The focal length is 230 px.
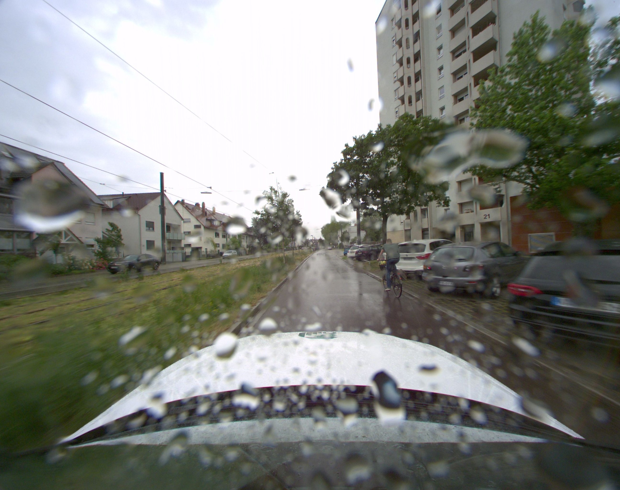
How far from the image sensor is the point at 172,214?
3976 centimetres

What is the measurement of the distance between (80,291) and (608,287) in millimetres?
15227

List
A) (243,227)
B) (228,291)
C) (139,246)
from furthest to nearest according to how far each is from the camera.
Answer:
1. (243,227)
2. (139,246)
3. (228,291)

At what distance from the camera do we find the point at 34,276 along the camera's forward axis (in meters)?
16.1

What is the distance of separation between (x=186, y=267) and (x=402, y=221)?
28.5 m

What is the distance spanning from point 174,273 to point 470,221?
3030 cm

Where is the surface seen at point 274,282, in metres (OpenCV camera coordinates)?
(-1.52, 1.49, 8.92)

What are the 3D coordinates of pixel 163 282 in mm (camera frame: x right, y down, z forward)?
(-7859, 1989, 12037)

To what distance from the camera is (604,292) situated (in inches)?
103

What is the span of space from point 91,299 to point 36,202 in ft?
66.6

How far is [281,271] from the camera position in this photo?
11.8 meters

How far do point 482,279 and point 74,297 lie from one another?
523 inches

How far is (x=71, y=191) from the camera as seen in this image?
74.8 feet

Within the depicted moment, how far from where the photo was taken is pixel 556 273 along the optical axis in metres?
2.92

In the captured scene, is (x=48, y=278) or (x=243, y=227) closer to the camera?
(x=48, y=278)

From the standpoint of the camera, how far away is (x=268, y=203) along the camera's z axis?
1730cm

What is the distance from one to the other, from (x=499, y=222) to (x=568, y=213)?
56.2ft

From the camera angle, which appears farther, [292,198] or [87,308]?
[292,198]

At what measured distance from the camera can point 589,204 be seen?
31.5ft

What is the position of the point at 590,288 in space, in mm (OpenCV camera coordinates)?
(3236, 524, 2720)

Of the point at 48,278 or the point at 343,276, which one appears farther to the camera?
the point at 48,278

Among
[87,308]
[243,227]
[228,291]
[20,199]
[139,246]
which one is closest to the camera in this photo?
[228,291]

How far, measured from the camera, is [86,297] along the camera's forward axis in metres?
8.62
